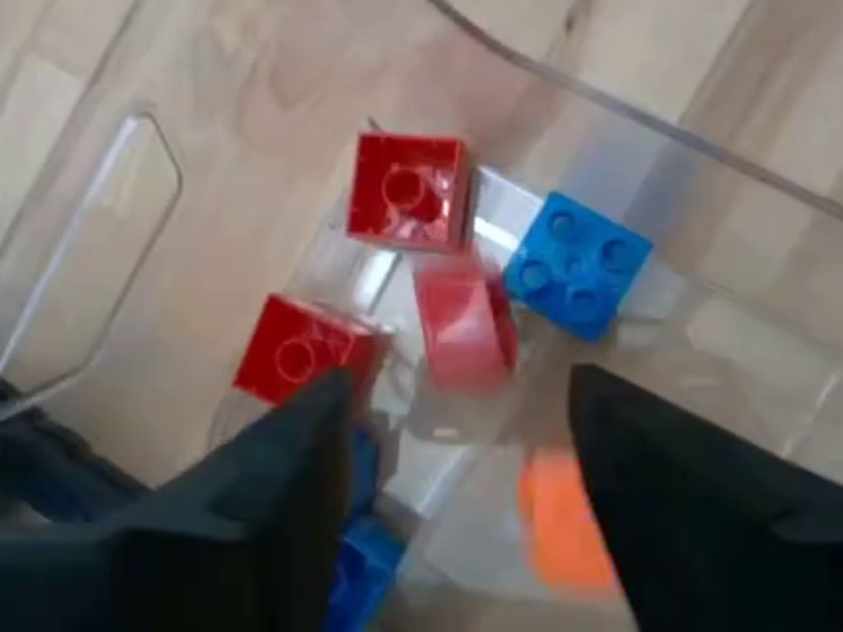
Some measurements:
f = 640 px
To pick up the cube at (576,263), how wide is it across? No need to be exact. Say it as you would aloud. -> Three centimetres.
What's the distance to the small red block at (411,179) from the camera position? No need to be exact. Say it as you would aloud. -> Nineteen centimetres.
Camera-to-cube at (576,263) range? No need to be exact. Say it as you would aloud. -> Seventeen centimetres.
Between the small red block at (411,179) and the cube at (576,263), how far is it? No need to be exact. Say it as you would aloud. -> Five centimetres.
